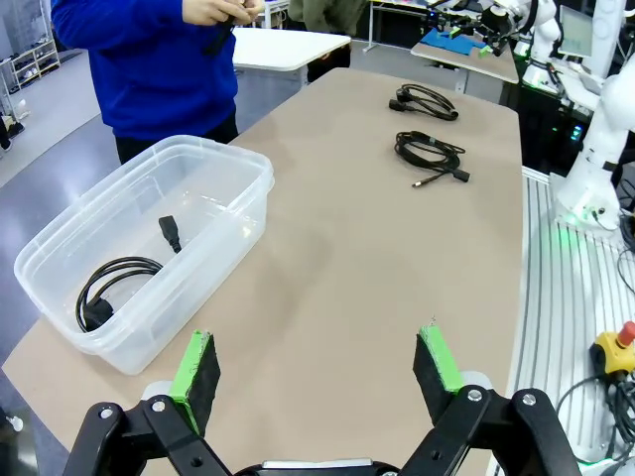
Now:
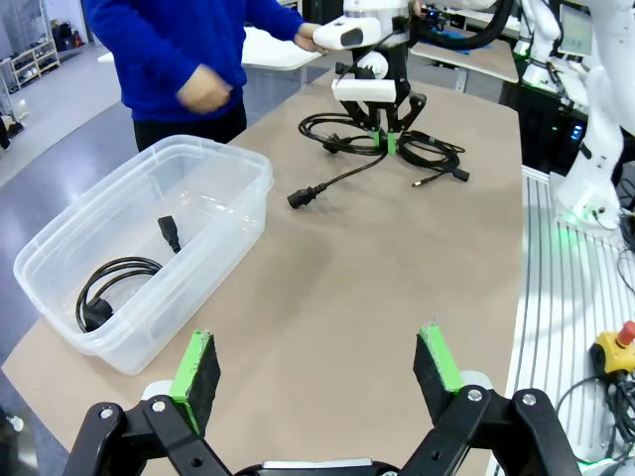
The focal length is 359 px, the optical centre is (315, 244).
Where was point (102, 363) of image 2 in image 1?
[103, 363]
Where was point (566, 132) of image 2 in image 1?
[565, 133]
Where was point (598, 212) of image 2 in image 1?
[598, 213]
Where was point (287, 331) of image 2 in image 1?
[287, 331]
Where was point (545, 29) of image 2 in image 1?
[545, 30]
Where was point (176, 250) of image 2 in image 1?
[176, 250]
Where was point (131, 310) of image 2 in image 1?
[131, 310]
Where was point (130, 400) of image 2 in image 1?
[130, 400]
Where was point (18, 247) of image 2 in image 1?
[18, 247]
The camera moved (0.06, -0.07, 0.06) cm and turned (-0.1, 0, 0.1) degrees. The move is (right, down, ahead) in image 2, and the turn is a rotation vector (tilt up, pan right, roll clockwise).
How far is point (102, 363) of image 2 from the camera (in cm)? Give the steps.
Match in image 1: (103, 363)
Lens distortion: too large to triangulate
Depth by eye ≈ 37.0 cm
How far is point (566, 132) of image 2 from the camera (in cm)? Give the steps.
Match in image 1: (565, 133)
Lens distortion: too large to triangulate
Depth by eye ≈ 228.8 cm
